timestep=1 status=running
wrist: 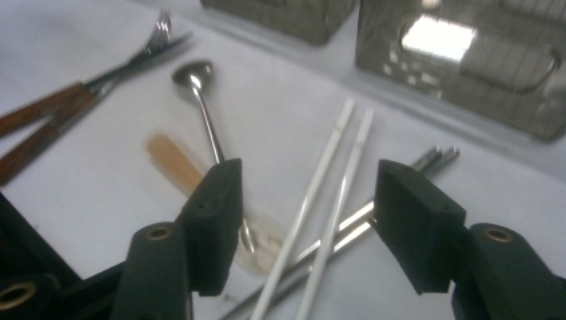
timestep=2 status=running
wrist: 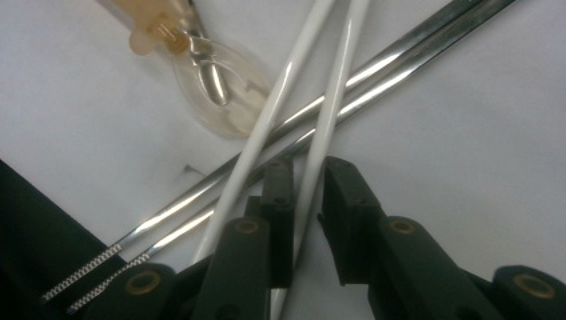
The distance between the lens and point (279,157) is 10.8 cm.
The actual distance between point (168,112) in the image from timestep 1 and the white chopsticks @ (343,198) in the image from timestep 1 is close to 15.7 cm.
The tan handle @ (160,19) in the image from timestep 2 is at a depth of 10.6 cm.
